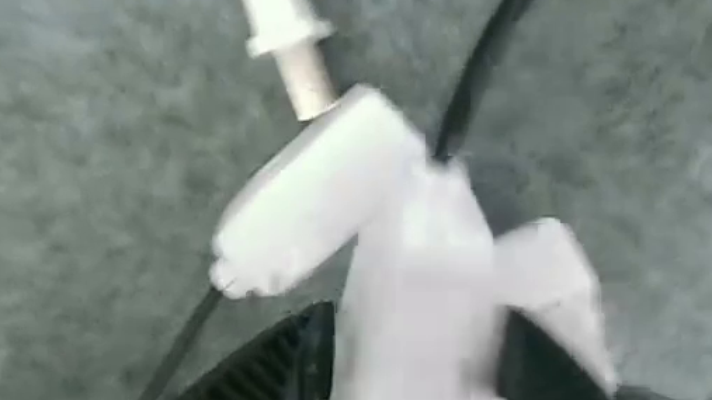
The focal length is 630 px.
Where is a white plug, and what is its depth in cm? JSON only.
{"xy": [306, 202], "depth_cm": 13.6}
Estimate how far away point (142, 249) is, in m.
0.16
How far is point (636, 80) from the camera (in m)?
0.16
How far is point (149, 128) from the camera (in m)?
0.15
